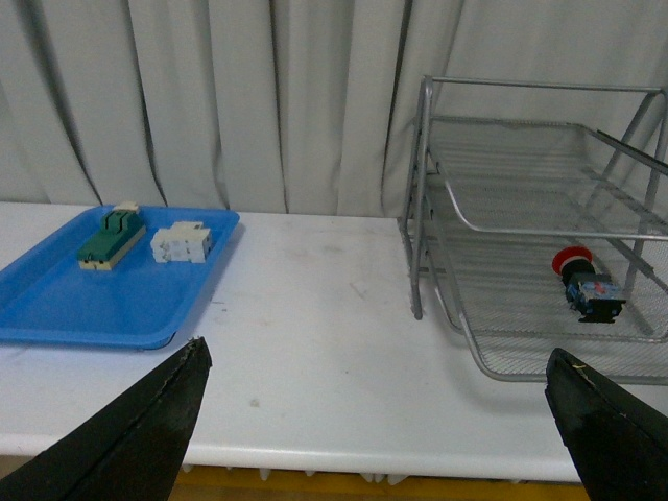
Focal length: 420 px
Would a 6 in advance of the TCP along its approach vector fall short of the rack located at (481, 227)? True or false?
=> True
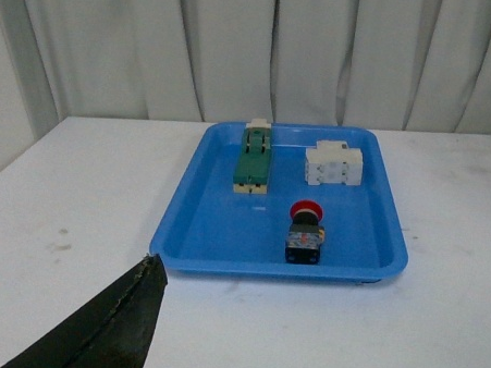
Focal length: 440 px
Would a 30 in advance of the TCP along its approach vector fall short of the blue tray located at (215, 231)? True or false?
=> False
